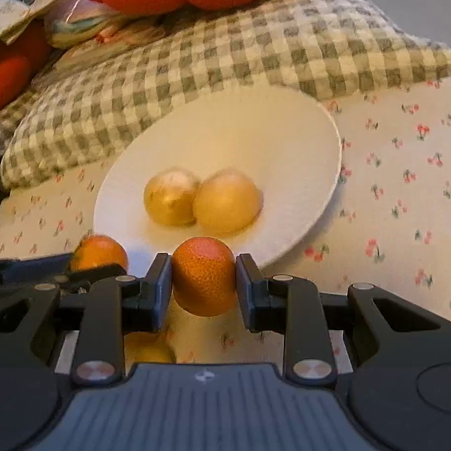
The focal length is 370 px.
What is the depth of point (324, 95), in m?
0.35
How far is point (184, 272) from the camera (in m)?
0.14
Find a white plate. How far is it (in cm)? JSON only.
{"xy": [275, 135], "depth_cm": 31.2}
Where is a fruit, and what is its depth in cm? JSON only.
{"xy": [204, 275], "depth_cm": 13.3}
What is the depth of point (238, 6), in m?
0.46
